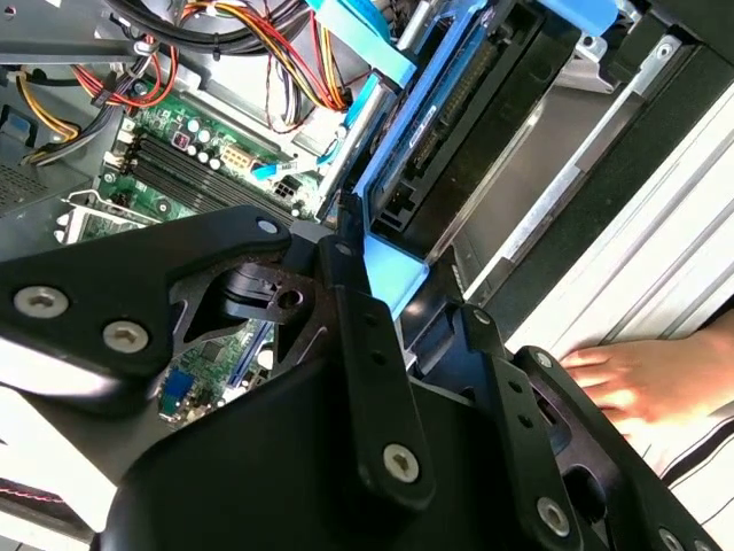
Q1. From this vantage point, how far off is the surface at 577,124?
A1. 20.8 cm

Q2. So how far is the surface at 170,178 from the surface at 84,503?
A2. 30.9 cm

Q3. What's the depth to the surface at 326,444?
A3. 6.9 cm

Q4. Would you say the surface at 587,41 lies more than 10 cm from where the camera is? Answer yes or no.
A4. yes

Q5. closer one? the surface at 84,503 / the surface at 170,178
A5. the surface at 84,503

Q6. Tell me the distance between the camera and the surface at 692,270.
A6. 36.6 cm

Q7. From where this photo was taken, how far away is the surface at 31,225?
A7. 30.2 cm

